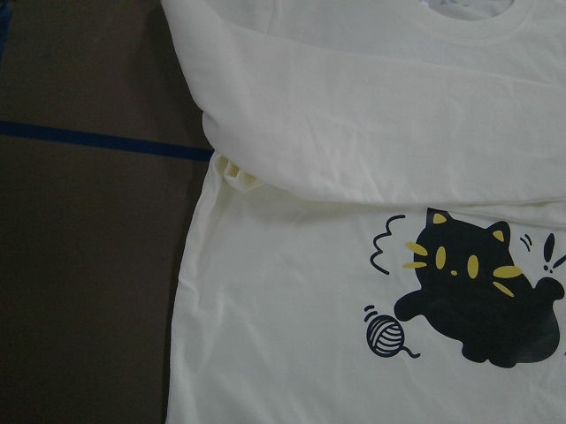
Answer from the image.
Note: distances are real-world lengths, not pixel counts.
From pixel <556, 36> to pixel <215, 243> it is 309 millimeters.
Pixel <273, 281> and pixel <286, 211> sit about 47 millimeters from each other.
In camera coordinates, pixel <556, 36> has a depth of 321 millimeters.
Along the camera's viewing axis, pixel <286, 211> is 270 millimeters out.
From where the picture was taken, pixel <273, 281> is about 271 millimeters away.
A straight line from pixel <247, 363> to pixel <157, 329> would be 60 millimeters long.
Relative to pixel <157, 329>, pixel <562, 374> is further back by 52 millimeters.
